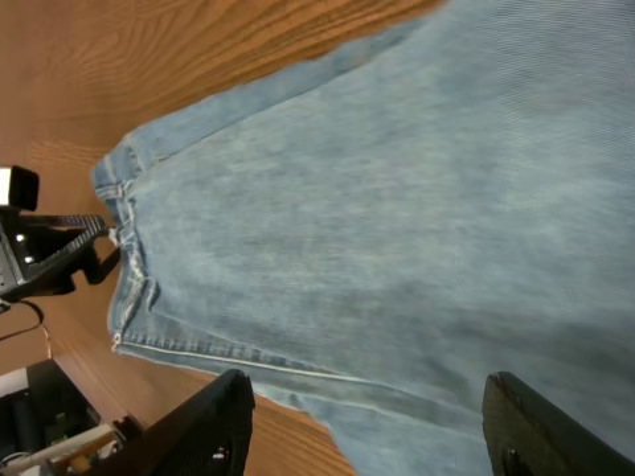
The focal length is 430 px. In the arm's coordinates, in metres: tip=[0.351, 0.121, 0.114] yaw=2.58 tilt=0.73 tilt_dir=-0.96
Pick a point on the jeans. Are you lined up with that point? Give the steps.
Jeans: pixel (418, 218)
Spot straight below the gripper: (546, 280)
Error right in the image ≈ -0.068 m
Error up in the image ≈ 0.022 m
Image right, in the arm's axes = (cos(yaw), sin(yaw)) = (cos(2.58), sin(2.58)) = (-0.846, 0.533)
Image up, in the arm's axes = (-sin(yaw), cos(yaw)) = (-0.533, -0.846)
Move = error right × image right + error up × image up = -0.068 × (-0.846, 0.533) + 0.022 × (-0.533, -0.846) = (0.046, -0.055) m
New position = tip + move = (0.351, 0.121) + (0.046, -0.055) = (0.397, 0.066) m
Length of the move = √(0.046² + (-0.055)²) = 0.072 m
Lined up (within 0.02 m)? 0.072 ≥ 0.02, so no
